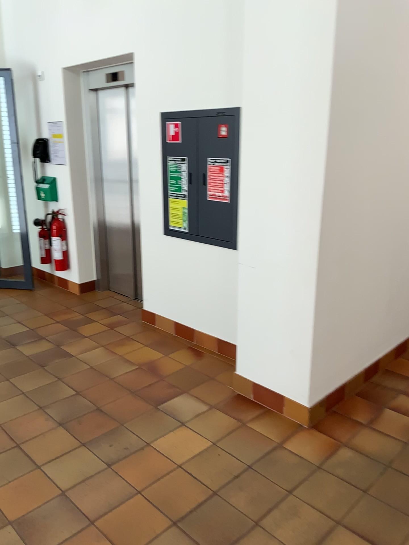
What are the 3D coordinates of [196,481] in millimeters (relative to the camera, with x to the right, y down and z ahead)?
(-37, 1044, 2201)

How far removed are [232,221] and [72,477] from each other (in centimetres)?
189

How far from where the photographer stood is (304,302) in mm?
2477

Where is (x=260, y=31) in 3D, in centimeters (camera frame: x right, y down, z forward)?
(30, -124, 238)

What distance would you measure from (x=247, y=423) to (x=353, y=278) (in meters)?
1.05

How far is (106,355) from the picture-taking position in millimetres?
3508

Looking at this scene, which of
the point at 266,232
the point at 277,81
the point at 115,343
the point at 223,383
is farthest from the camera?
the point at 115,343

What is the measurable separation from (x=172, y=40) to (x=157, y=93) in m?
0.39

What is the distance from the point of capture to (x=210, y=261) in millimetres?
3471

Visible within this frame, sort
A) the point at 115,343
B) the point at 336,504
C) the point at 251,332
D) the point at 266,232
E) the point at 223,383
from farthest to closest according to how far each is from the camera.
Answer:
the point at 115,343 → the point at 223,383 → the point at 251,332 → the point at 266,232 → the point at 336,504

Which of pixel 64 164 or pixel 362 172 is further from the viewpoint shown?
pixel 64 164

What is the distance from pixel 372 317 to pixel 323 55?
1648mm

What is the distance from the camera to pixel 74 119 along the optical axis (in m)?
4.58

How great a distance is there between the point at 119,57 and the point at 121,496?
333 cm

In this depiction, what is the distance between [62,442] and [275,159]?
1931 mm

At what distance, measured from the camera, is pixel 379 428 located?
2627 millimetres

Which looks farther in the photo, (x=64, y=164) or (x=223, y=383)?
(x=64, y=164)

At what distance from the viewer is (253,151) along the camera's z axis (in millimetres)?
2602

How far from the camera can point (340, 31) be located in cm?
213

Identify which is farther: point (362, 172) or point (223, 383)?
point (223, 383)

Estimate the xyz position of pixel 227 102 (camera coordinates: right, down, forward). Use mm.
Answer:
(163, -1106, 3047)

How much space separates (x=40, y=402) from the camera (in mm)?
2848

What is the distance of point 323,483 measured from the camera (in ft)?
7.19
